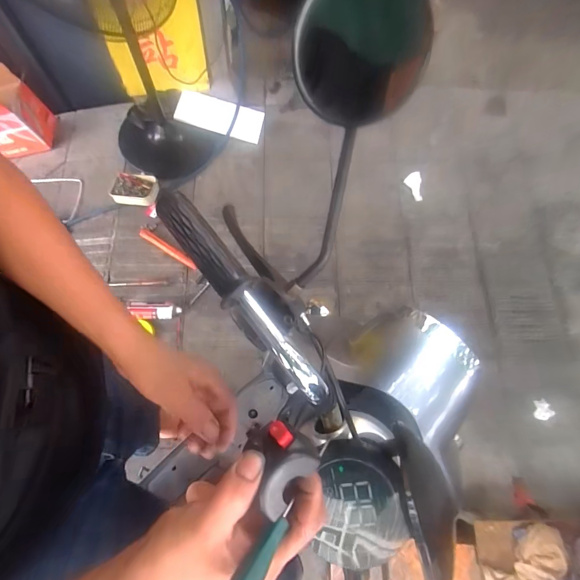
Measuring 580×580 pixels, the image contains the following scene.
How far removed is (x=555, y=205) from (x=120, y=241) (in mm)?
1776

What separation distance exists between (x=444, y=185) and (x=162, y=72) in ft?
4.114

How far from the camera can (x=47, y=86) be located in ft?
5.188

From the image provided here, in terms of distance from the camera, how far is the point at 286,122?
59.33 inches

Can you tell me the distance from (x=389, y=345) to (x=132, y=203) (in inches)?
49.30

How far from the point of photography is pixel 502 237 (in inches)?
57.01

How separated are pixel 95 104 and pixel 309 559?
198.7cm

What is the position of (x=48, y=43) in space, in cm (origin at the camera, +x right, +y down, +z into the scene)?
(-96.7, -98.5, 142.0)

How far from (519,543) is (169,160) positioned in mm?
1869

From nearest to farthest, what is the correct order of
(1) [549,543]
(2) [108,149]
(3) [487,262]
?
(1) [549,543] < (3) [487,262] < (2) [108,149]

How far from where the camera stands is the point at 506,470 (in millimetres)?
1256

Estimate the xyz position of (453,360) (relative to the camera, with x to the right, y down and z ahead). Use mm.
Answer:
(210, 91, 456)

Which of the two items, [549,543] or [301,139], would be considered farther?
[301,139]

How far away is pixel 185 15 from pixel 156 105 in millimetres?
364

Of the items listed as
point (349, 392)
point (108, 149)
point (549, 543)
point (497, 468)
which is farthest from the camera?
point (108, 149)

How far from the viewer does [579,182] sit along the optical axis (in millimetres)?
1456

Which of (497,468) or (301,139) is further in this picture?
(301,139)

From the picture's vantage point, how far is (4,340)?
0.264 meters

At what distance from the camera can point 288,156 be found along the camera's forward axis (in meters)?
1.515

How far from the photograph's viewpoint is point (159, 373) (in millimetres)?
344

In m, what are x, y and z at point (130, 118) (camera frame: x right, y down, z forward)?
(-0.688, -0.742, 1.533)

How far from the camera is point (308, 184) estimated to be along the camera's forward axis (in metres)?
1.518

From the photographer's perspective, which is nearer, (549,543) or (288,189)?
(549,543)
